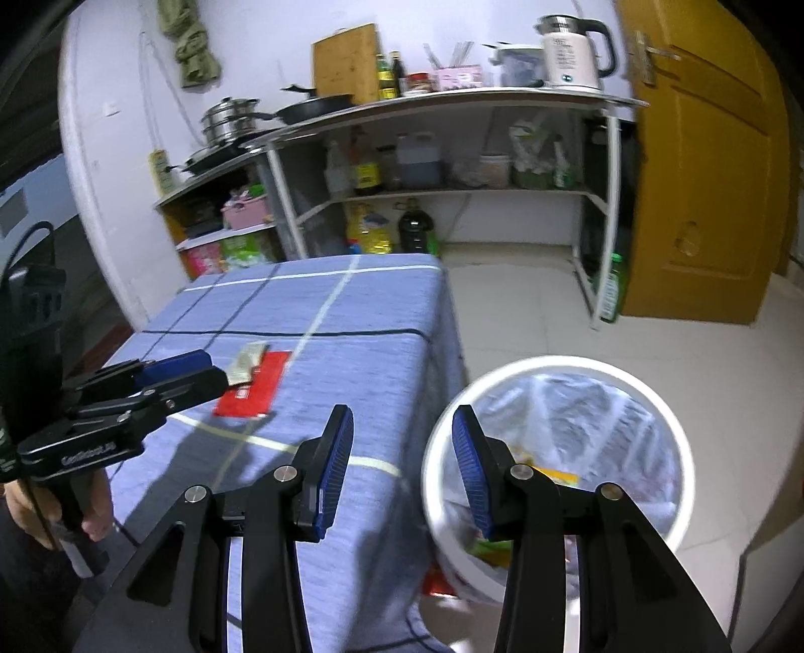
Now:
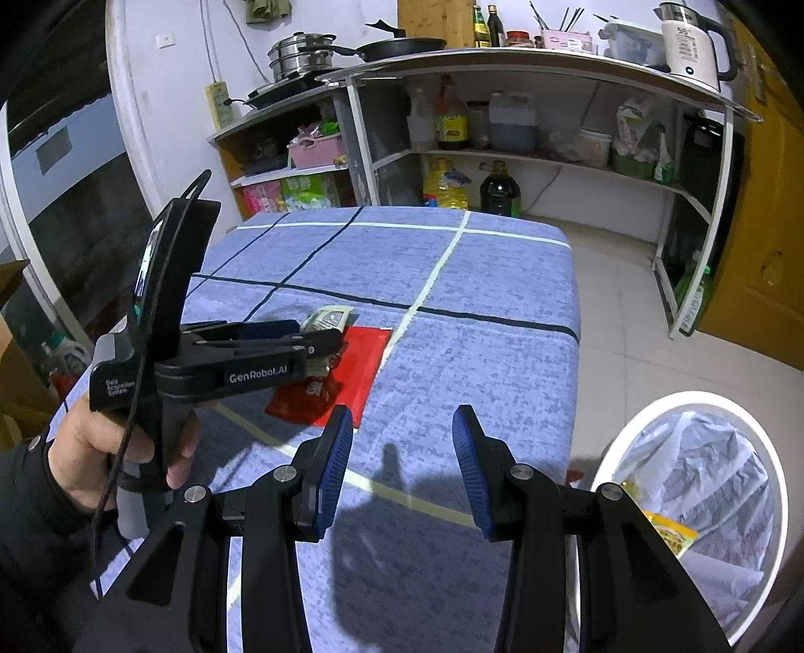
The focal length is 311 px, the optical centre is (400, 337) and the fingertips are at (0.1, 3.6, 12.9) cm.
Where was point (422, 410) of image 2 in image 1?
[306, 397]
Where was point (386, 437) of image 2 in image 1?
[284, 415]
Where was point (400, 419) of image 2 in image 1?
[293, 403]
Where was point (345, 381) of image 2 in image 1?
[259, 387]
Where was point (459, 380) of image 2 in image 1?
[330, 375]
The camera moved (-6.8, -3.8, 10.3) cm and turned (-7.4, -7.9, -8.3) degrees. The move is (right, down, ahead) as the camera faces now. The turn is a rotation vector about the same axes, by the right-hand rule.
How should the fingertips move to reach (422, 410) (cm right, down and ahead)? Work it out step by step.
Match in image 1: (306, 397)
Lens distortion: too large to triangulate
Depth by eye ≈ 19.4 cm
Right of the camera = (x - centre x) * depth / focal length = (422 - 400) * 19.4 / 311 = 1.4 cm
Down from the camera = (y - centre y) * depth / focal length = (410 - 337) * 19.4 / 311 = 4.6 cm
Offset = (right, down, depth) - fingertips = (1.4, 4.6, 19.4) - (0.1, 3.6, 12.9) = (1.3, 1.0, 6.5) cm
Between the fingers? no
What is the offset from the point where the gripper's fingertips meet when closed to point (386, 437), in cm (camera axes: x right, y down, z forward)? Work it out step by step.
Match in image 1: (284, 415)
Lens distortion: small
Corrected for the turn = (284, 415) rotated by (7.4, 7.9, 8.3) degrees = (326, 358)
Disparity in y = 358 - 437 = -79 px
Pixels from centre = 358 - 337 = 21 px
Depth = (focal length * move down - pixels from centre * move ahead) / disparity = (311 * (-3.8) - 21 * 10.3) / (-79) = (-1181.8 - 216.3) / (-79) = -1398.1 / (-79) = 17.7 cm
Right of the camera ≈ -0.8 cm
Down from the camera ≈ 5.9 cm
Offset = (right, down, depth) - fingertips = (-0.8, 5.9, 17.7) - (0.1, 3.6, 12.9) = (-0.9, 2.3, 4.8) cm
Between the fingers? no
